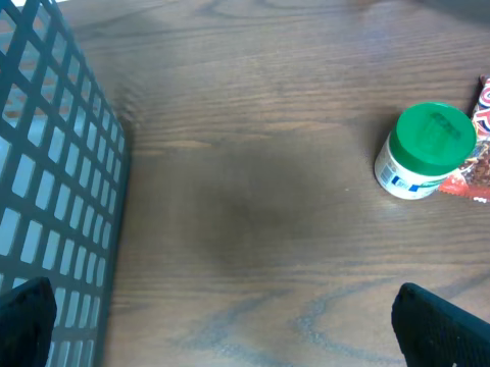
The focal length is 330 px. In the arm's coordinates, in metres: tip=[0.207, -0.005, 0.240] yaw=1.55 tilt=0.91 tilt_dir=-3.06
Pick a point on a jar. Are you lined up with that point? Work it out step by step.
Jar: pixel (428, 147)
Where the gripper would land if lowered straight down: (263, 330)
Error right in the image ≈ 0.152 m
Error up in the image ≈ 0.143 m
Image right, in the arm's axes = (cos(yaw), sin(yaw)) = (cos(1.55), sin(1.55)) = (0.021, 1.000)
Image up, in the arm's axes = (-sin(yaw), cos(yaw)) = (-1.000, 0.021)
Move = error right · image right + error up · image up = 0.152 · (0.021, 1.000) + 0.143 · (-1.000, 0.021) = (-0.140, 0.155) m
Target = tip + move = (0.207, -0.005) + (-0.140, 0.155) = (0.067, 0.150) m
Length of the move = √((-0.140)² + 0.155²) = 0.209 m
Lined up (within 0.02 m)? 0.209 ≥ 0.02, so no
